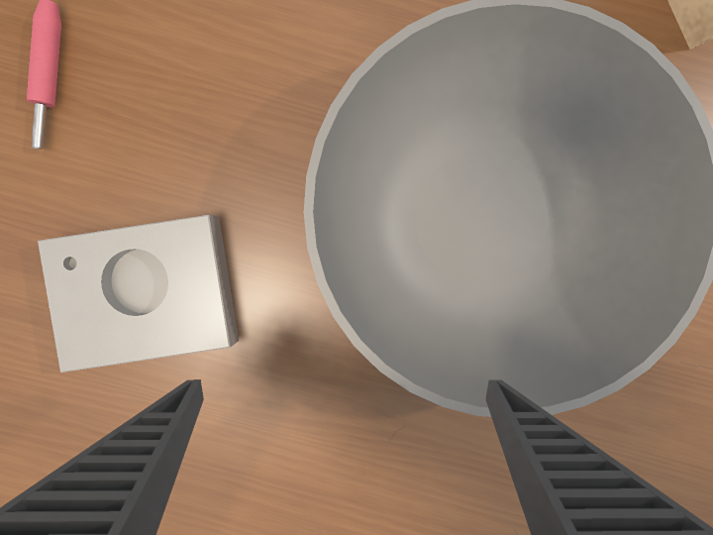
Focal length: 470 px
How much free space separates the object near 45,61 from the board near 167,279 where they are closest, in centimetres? 3.7 cm
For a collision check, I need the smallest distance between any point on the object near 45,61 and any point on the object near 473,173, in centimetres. 11.7 cm
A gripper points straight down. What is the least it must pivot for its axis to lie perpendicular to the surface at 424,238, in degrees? 0°
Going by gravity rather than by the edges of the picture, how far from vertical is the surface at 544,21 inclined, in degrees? 17°
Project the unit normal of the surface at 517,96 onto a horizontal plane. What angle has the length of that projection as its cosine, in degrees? 46°
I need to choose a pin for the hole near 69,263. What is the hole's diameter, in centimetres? 0.5 cm
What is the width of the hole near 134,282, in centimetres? 2.6 cm
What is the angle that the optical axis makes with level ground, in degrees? 88°
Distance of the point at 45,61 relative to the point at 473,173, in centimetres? 17.4 cm
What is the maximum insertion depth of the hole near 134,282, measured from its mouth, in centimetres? 0.7 cm
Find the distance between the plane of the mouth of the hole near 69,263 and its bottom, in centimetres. 0.4 cm
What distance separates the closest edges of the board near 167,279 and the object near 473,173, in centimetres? 4.6 cm
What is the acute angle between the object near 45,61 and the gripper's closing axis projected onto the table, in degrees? 84°
